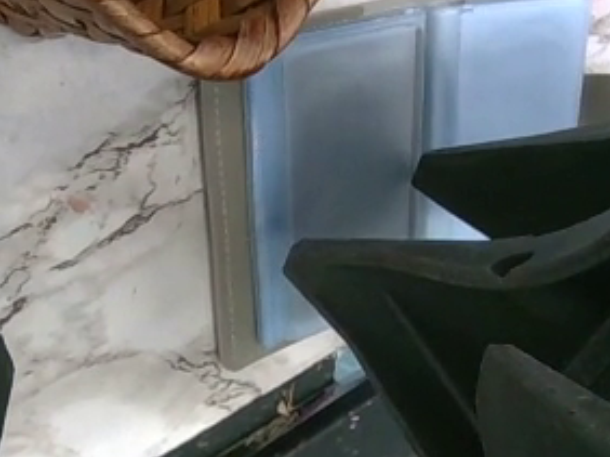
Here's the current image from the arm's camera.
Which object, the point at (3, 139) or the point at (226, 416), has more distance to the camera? point at (226, 416)
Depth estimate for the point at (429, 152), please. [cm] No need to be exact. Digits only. 27
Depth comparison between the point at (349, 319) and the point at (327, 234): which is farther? point at (327, 234)
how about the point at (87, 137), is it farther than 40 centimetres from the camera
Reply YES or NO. NO.
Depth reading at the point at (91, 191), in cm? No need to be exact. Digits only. 22
